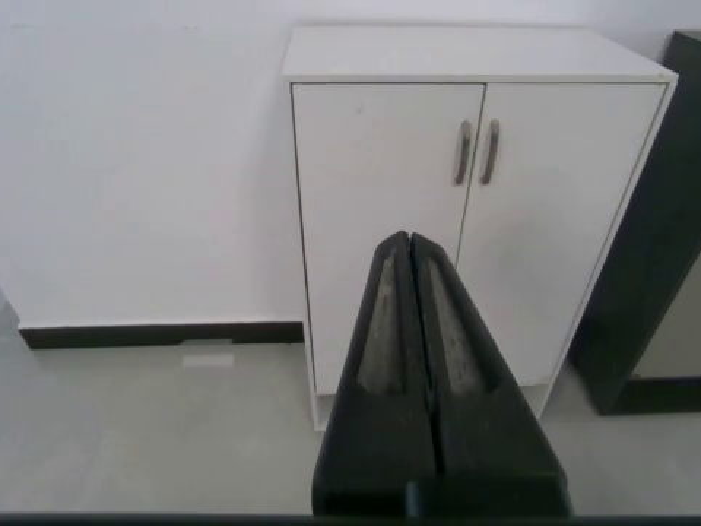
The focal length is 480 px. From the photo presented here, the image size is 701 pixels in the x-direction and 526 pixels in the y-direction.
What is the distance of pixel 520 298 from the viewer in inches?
27.66

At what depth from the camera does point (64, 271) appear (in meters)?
0.912

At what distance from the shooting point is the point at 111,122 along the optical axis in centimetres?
74.1

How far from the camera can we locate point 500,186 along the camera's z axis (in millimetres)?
586

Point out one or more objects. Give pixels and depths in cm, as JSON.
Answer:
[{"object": "cabinet", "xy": [475, 56], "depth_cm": 55.8}]

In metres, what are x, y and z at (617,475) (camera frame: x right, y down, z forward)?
(0.474, 0.378, 0.809)

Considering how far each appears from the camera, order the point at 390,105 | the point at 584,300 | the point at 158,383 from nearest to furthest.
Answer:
the point at 390,105 → the point at 584,300 → the point at 158,383

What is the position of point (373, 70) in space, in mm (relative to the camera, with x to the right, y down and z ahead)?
(25, -205, 508)

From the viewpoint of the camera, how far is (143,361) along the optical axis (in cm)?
100.1

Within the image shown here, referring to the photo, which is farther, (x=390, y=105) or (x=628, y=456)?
(x=628, y=456)

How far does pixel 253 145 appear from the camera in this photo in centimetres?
77.5

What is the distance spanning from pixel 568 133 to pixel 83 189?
750 millimetres

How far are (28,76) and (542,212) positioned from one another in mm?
744

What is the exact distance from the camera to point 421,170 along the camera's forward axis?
0.570 metres

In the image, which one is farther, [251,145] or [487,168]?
[251,145]

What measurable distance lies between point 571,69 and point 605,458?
692mm

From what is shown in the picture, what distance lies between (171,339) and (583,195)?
845mm

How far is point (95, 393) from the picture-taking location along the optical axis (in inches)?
36.94
